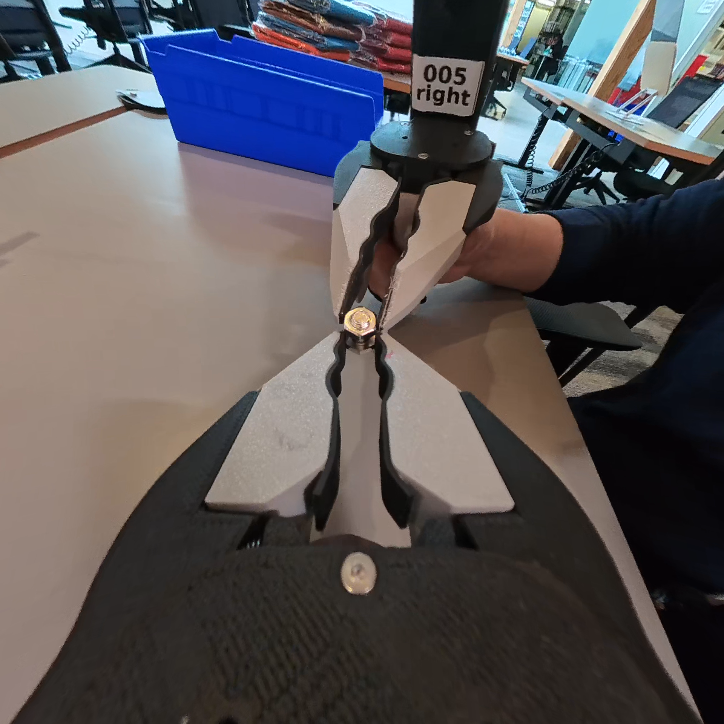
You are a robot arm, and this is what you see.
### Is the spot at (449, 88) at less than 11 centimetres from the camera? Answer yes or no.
No.

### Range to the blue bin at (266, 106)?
38.7 centimetres.

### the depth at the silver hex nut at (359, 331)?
12.5 centimetres.

